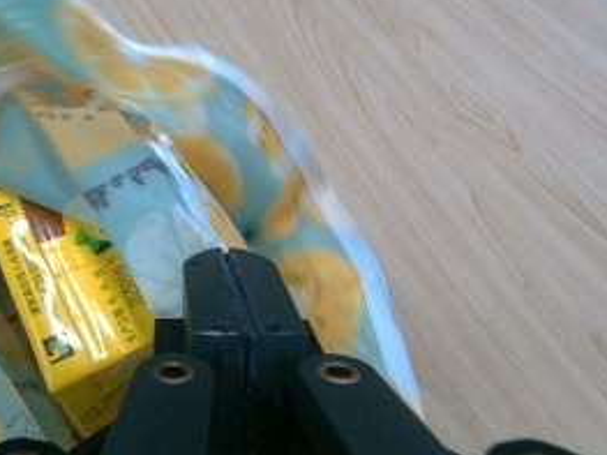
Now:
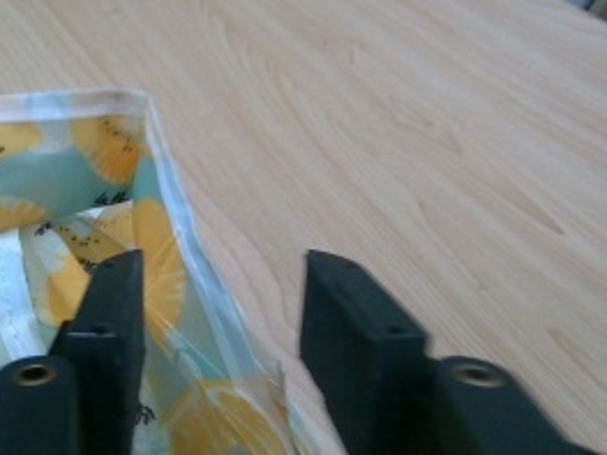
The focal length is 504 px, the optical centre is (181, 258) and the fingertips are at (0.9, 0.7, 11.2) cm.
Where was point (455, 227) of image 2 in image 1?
[507, 224]
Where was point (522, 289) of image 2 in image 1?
[569, 293]
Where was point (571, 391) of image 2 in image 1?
out of view
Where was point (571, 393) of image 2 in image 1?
out of view
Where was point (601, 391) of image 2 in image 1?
out of view
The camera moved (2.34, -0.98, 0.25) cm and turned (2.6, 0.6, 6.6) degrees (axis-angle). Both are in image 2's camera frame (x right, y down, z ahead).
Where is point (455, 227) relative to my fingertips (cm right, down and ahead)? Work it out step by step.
Match in image 1: (507, 224)
Lens distortion: small
Without the rotation = (507, 224) rotated by (-2.6, -0.6, -6.6) degrees = (494, 210)
Parallax in x = 494 - 455 = 39 px
Pixels from centre = 494 - 181 = 313 px
Depth = (focal length × move right - pixels from centre × move ahead) / parallax = (504 × 2.34 - 313 × 0.25) / 39 = (1179.36 - 78.25) / 39 = 1101.11 / 39 = 28.2 cm
Right of the camera ≈ 15.5 cm
Down from the camera ≈ -1.7 cm
Offset = (right, down, depth) - fingertips = (15.5, -1.7, 28.2) - (0.9, 0.7, 11.2) = (14.6, -2.4, 17.0) cm
Would the fingertips close on that exact spot? no
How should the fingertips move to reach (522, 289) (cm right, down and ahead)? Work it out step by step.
Match in image 1: (569, 293)
Lens distortion: small
Without the rotation = (569, 293) rotated by (-2.6, -0.6, -6.6) degrees = (564, 271)
Parallax in x = 564 - 522 = 42 px
Pixels from centre = 564 - 181 = 383 px
Depth = (focal length × move right - pixels from centre × move ahead) / parallax = (504 × 2.34 - 383 × 0.25) / 42 = (1179.36 - 95.75) / 42 = 1083.61 / 42 = 25.8 cm
Right of the camera ≈ 17.7 cm
Down from the camera ≈ 1.6 cm
Offset = (right, down, depth) - fingertips = (17.7, 1.6, 25.8) - (0.9, 0.7, 11.2) = (16.8, 0.9, 14.6) cm
Would the fingertips close on that exact spot? no
